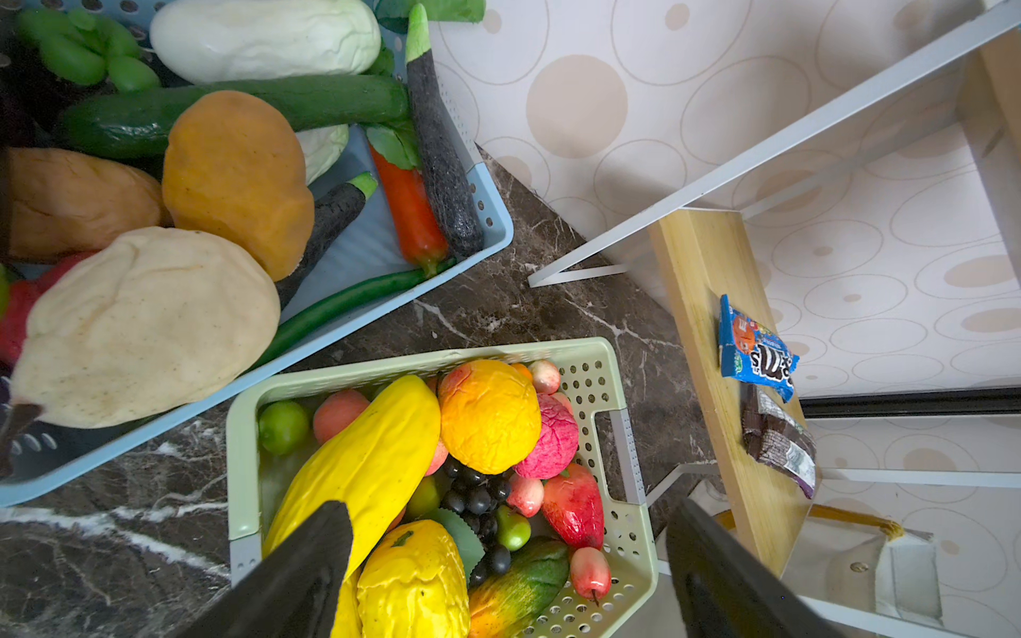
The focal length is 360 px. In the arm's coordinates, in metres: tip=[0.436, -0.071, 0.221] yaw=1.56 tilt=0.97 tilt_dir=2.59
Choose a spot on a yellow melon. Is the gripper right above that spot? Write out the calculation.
Yellow melon: at (375, 459)
Where the gripper would land: (362, 489)
Offset right in the picture: about 0.006 m
Offset up in the picture: about 0.013 m
Picture right, in the arm's axes = (cos(yaw), sin(yaw)) = (cos(1.56), sin(1.56)) = (0.011, 1.000)
Picture up, in the arm's axes = (-sin(yaw), cos(yaw)) = (-1.000, 0.011)
Move = offset right * picture right + offset up * picture up = 0.006 * (0.011, 1.000) + 0.013 * (-1.000, 0.011) = (-0.013, 0.006) m
New position = tip + move = (0.436, -0.071) + (-0.013, 0.006) = (0.423, -0.065) m
Distance to move = sqrt((-0.013)^2 + 0.006^2) = 0.014 m
Lined up (within 0.02 m)? 0.014 < 0.02, so yes
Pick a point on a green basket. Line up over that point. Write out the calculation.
Green basket: at (243, 442)
Where the gripper would land: (362, 489)
Offset right in the picture: about -0.054 m
Offset up in the picture: about 0.021 m
Picture right, in the arm's axes = (cos(yaw), sin(yaw)) = (cos(1.56), sin(1.56)) = (0.011, 1.000)
Picture up, in the arm's axes = (-sin(yaw), cos(yaw)) = (-1.000, 0.011)
Move = offset right * picture right + offset up * picture up = -0.054 * (0.011, 1.000) + 0.021 * (-1.000, 0.011) = (-0.022, -0.054) m
New position = tip + move = (0.436, -0.071) + (-0.022, -0.054) = (0.414, -0.125) m
Distance to move = sqrt((-0.022)^2 + (-0.054)^2) = 0.058 m
Lined up before moving (within 0.02 m)? 0.058 >= 0.02, so no
